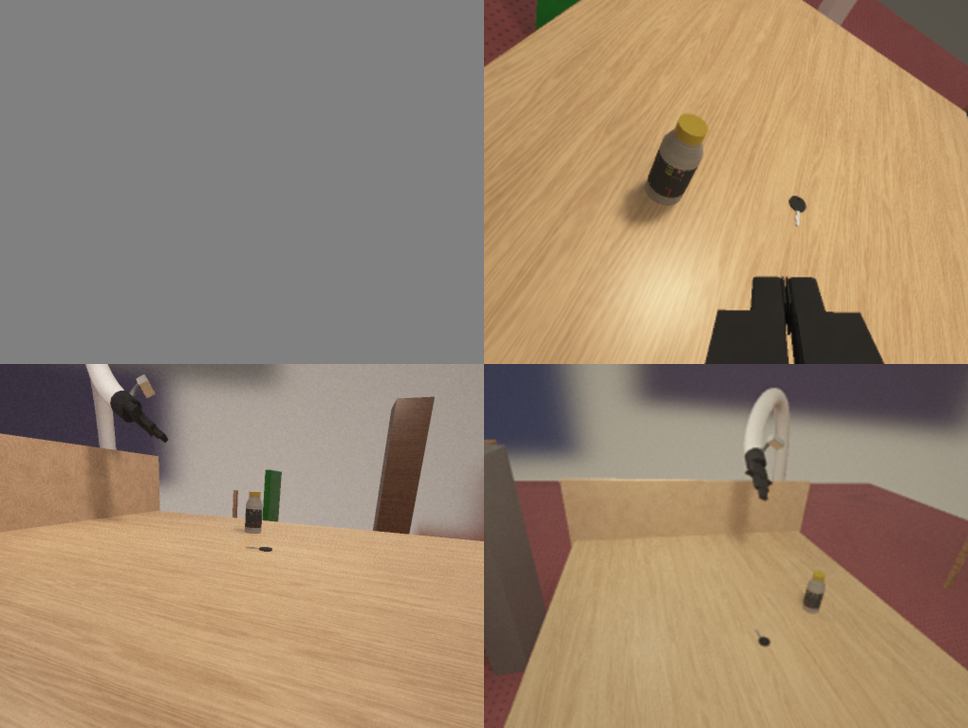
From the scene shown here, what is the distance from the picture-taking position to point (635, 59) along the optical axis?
1.972 feet

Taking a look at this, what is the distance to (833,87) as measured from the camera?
2.670 ft

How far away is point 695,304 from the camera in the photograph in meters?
0.392

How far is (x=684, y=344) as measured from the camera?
36.2cm

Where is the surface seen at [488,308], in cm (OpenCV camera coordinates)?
(-18.5, 10.2, 32.6)

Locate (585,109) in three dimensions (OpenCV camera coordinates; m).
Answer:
(-0.162, -0.082, 0.503)

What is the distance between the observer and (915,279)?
54.9cm

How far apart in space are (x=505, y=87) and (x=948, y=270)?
658 mm

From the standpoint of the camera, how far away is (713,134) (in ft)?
1.866

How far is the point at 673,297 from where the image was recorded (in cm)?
38.9

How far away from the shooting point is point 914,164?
76.3 centimetres

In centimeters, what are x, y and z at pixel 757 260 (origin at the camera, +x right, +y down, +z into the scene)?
(3.9, 9.5, 45.7)

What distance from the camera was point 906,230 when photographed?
0.614m
